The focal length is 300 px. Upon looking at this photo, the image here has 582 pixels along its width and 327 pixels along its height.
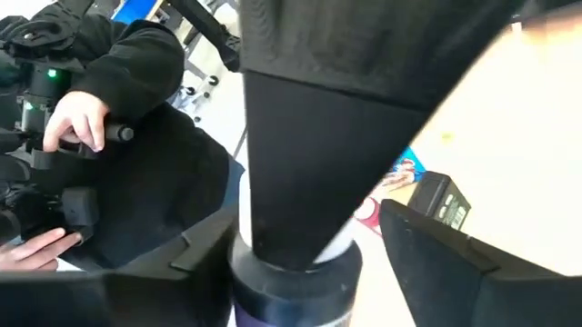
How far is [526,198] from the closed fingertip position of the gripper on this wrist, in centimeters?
33.7

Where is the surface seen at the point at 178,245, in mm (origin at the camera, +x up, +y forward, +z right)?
(-20, 69, -26)

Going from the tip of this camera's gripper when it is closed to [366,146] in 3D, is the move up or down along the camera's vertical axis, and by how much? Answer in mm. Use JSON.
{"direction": "up", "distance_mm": 21}

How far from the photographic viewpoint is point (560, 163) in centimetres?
32.3

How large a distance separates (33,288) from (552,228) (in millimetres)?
406

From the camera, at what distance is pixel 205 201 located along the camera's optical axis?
68.4 centimetres

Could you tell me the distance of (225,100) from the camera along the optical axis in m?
3.22

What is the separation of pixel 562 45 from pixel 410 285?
478 mm

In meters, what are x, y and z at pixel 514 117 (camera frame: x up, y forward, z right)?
(0.057, 0.379, 0.291)

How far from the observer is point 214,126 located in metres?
3.05

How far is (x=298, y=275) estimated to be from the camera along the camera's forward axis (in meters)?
0.07

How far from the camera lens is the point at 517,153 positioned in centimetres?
35.5

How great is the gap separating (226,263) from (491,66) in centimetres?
50.6

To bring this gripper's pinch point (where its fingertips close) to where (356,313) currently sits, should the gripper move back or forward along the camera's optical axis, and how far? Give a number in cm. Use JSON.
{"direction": "forward", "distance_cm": 27.6}

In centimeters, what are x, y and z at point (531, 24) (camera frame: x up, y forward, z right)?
(19.9, 42.7, 35.4)

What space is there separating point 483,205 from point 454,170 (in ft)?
0.20

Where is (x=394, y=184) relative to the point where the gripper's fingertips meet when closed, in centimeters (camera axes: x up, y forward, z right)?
(-1.5, 31.7, 14.1)

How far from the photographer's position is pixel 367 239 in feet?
1.41

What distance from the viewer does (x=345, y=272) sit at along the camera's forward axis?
0.238 ft

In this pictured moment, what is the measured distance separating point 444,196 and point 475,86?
224 mm

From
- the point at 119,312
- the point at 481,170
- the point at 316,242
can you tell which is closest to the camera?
the point at 119,312

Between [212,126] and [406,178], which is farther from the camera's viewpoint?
[212,126]

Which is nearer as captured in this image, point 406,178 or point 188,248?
point 188,248

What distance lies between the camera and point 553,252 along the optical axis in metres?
0.29

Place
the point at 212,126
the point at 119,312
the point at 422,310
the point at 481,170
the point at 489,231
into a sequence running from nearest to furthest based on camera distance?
the point at 119,312 → the point at 422,310 → the point at 489,231 → the point at 481,170 → the point at 212,126

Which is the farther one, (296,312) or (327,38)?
(296,312)
